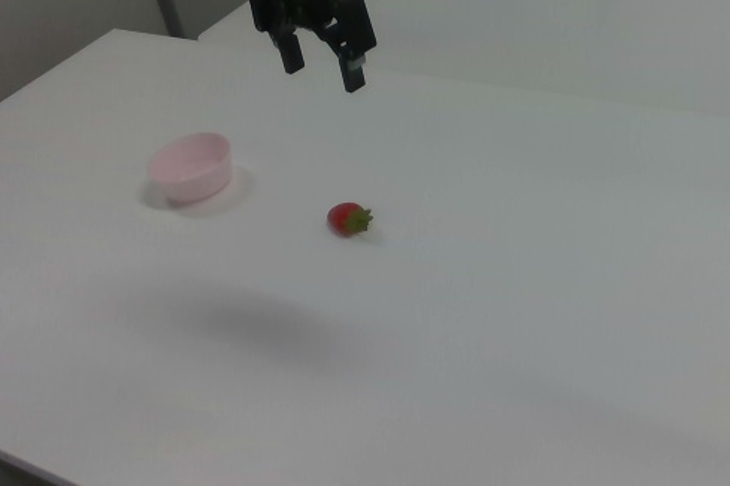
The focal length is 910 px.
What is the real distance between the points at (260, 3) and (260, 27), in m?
0.028
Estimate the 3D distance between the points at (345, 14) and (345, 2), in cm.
1.1
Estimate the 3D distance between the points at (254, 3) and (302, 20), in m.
0.071
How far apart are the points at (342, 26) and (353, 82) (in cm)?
6.6
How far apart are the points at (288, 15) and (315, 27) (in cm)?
4.6
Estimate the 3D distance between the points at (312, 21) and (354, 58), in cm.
5.2
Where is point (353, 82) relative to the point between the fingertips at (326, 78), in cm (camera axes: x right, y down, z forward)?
3.3, 0.7, -4.1
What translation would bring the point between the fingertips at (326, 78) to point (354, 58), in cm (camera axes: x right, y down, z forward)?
3.6, -1.6, -5.4
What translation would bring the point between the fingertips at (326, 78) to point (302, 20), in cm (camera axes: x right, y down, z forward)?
-1.6, -5.4, -4.4
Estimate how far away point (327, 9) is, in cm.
84.6
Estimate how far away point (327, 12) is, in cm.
86.1
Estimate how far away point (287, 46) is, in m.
0.926
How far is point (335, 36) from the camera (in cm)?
85.5
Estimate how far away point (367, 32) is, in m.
0.847
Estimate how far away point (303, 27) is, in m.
0.878
